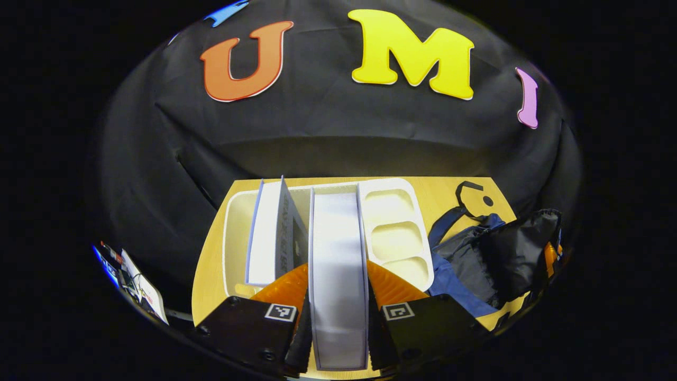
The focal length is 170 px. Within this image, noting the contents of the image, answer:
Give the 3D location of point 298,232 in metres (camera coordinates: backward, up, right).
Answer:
(-0.250, -0.070, -0.062)

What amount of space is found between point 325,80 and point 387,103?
0.556ft

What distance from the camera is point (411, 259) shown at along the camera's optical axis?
22.8 cm

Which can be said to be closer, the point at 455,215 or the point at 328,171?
the point at 455,215

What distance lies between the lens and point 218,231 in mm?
418

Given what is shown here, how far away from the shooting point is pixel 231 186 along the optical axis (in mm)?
563

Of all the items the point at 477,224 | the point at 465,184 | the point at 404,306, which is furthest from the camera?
the point at 465,184

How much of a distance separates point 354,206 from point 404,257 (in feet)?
0.519

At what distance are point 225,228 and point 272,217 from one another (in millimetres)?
143

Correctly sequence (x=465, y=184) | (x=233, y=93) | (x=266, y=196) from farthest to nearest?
(x=465, y=184)
(x=233, y=93)
(x=266, y=196)

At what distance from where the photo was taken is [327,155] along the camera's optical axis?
1.613 ft

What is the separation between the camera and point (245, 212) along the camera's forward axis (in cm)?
30.4

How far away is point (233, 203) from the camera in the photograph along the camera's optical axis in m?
0.277

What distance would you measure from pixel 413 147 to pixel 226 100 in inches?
22.66

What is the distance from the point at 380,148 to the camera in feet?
1.514

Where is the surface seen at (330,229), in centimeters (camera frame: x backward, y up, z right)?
(-12.7, -3.2, -0.6)

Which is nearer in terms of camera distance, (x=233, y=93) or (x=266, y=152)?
(x=233, y=93)

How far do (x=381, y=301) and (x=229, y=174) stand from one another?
0.710m

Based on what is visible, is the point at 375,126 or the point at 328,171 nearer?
the point at 375,126

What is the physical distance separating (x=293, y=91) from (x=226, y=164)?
41.0 centimetres

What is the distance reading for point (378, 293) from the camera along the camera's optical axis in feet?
0.273

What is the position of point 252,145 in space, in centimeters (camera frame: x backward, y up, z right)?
(-45.8, 17.0, -26.8)

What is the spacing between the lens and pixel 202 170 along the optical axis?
0.541 metres
